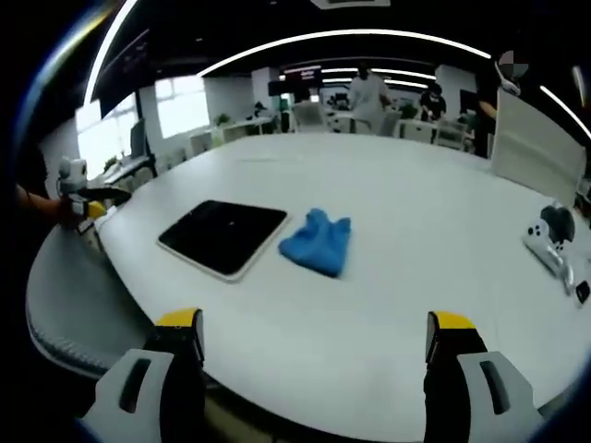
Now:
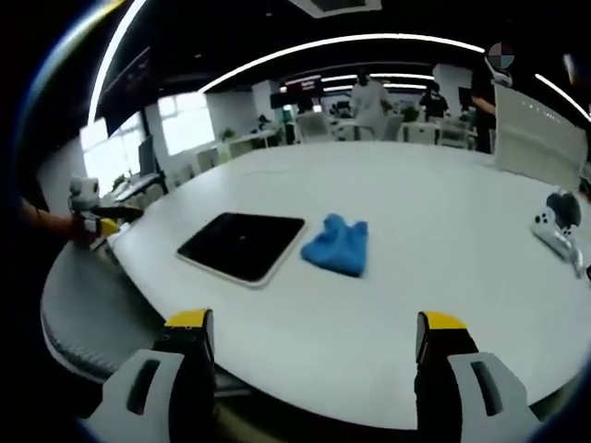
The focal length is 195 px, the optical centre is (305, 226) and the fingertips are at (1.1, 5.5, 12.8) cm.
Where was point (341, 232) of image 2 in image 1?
[322, 228]
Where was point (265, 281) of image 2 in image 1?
[241, 276]
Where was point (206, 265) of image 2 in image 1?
[185, 255]
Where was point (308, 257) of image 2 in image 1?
[286, 252]
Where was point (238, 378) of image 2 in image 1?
[210, 376]
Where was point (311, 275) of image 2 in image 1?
[288, 272]
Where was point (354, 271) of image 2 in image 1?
[331, 271]
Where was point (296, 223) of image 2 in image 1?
[278, 216]
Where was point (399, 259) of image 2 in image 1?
[381, 260]
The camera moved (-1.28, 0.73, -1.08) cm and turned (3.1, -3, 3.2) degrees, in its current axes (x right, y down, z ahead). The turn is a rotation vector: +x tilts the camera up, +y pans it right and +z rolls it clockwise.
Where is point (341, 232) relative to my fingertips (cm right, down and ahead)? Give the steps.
Same point in image 1: (322, 228)
Lens distortion: small
With the camera's turn undone = (322, 228) rotated by (-3.1, 3, -3.2) degrees = (333, 237)
Disparity in x = 333 - 341 = -8 px, too small to triangulate
Depth by eye ≈ 27.9 cm
Right of the camera = (x - centre x) * depth / focal length = (341 - 305) * 27.9 / 195 = 5.2 cm
Down from the camera = (y - centre y) * depth / focal length = (232 - 226) * 27.9 / 195 = 0.9 cm
Offset = (right, down, depth) - fingertips = (5.2, 0.9, 27.9) - (1.1, 5.5, 12.8) = (4.1, -4.6, 15.1) cm
Between the fingers? no
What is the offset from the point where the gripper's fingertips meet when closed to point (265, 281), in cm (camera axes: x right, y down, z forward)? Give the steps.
Same point in image 1: (241, 276)
Lens distortion: too large to triangulate
Depth by eye ≈ 23.9 cm
Right of the camera ≈ -5.2 cm
Down from the camera ≈ 7.2 cm
Offset = (right, down, depth) - fingertips = (-5.2, 7.2, 23.9) - (1.1, 5.5, 12.8) = (-6.3, 1.7, 11.1) cm
Between the fingers? no
